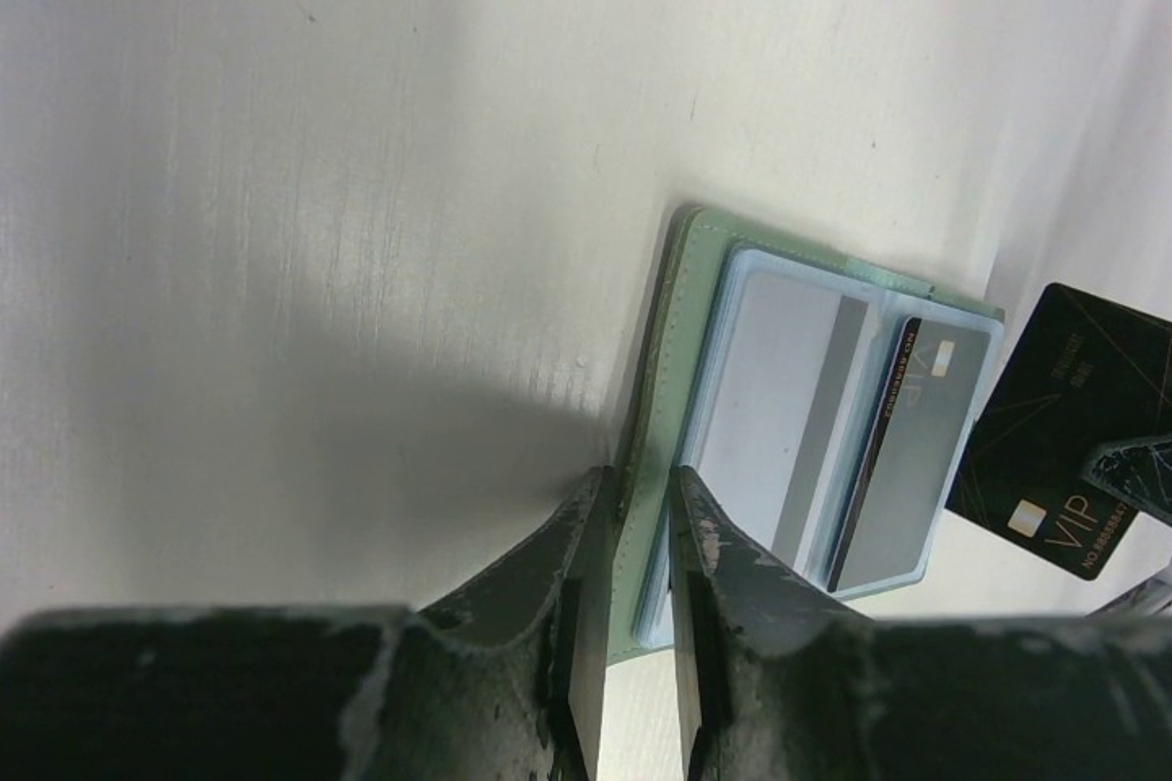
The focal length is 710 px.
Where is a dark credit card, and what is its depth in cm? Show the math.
Pixel: (1112, 375)
Edge pixels: (1025, 547), (1145, 314)
Apparent size = sqrt((1145 - 1025)**2 + (547 - 314)**2) = 262 px
Real size ~ 8.2 cm
Depth = focal length * real size / apparent size = 710 * 8.2 / 262 = 22.2 cm
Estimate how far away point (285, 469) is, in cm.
10.7
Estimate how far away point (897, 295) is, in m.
0.195
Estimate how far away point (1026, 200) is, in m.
0.241
